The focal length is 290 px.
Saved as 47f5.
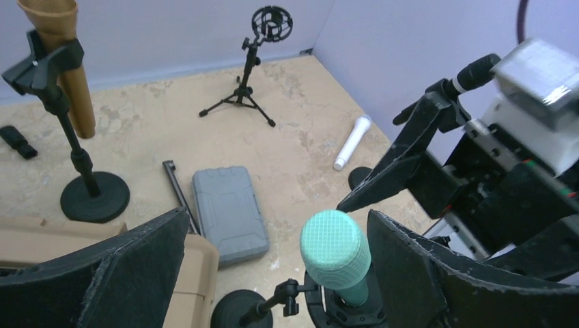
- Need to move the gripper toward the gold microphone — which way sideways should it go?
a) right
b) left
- b
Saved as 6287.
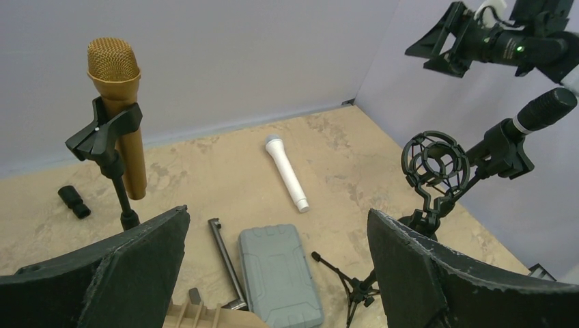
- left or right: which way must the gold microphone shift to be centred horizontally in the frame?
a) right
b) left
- a
